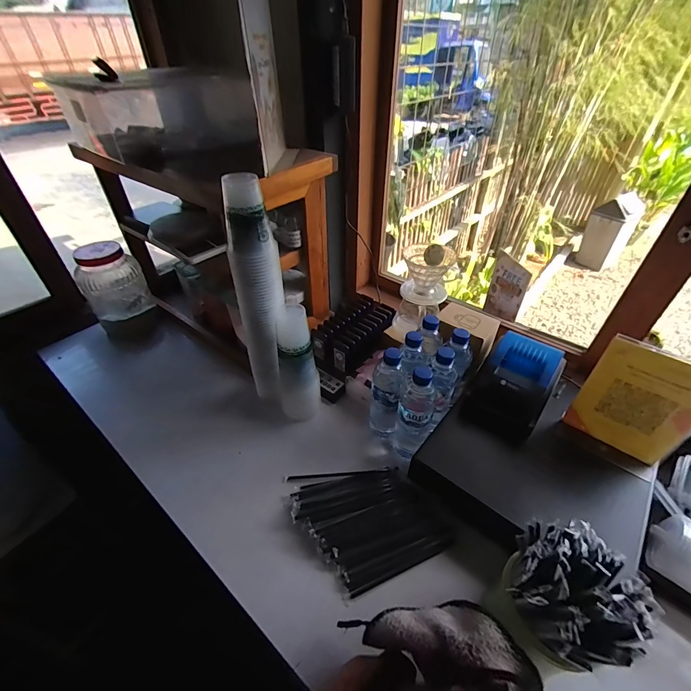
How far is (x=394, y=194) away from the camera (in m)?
1.05

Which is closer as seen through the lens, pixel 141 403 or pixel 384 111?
pixel 384 111

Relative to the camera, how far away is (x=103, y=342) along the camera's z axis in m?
1.01

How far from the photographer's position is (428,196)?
7.929ft

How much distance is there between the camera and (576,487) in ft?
1.98

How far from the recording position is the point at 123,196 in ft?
2.96

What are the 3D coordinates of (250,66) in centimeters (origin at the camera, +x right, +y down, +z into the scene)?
(-14.3, -42.1, 52.7)

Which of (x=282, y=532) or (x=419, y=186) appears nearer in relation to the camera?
(x=282, y=532)

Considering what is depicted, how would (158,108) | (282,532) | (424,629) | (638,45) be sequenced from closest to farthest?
(424,629), (282,532), (158,108), (638,45)

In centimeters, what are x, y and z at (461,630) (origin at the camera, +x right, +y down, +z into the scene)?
(11.2, 27.5, 33.7)

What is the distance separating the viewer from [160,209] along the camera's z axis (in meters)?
1.00

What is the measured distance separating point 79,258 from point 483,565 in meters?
1.02

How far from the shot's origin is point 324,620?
51.0 cm

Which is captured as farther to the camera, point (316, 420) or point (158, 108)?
point (158, 108)

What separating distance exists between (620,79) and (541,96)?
16.06 inches

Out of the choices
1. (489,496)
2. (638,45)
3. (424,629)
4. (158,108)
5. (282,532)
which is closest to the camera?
(424,629)

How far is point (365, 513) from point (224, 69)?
3.426ft

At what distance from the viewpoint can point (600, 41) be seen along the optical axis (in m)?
1.83

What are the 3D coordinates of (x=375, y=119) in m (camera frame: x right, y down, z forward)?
(0.070, -0.527, 0.816)

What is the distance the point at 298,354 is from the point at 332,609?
1.336ft

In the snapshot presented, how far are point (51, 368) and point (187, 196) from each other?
0.53 metres

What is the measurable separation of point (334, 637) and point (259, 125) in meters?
0.79

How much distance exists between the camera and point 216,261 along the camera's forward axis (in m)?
0.93
